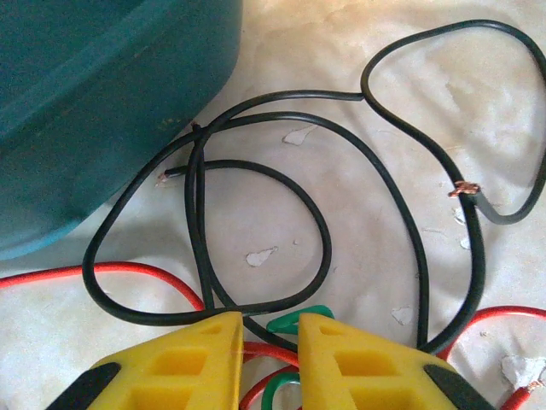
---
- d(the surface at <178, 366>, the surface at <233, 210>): 6 centimeters.
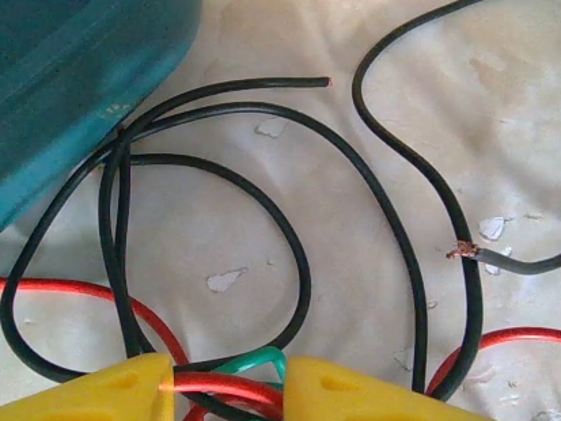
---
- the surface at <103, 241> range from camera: 14 centimeters.
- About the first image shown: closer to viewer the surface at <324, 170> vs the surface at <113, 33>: The surface at <113, 33>.
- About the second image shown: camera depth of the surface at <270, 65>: 18 centimeters.
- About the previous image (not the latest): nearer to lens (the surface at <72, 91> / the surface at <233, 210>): The surface at <72, 91>.
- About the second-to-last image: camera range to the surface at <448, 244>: 13 centimeters.
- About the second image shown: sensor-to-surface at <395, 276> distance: 16 centimeters.
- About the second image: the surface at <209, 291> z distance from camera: 15 centimeters.
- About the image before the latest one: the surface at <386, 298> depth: 12 centimeters.
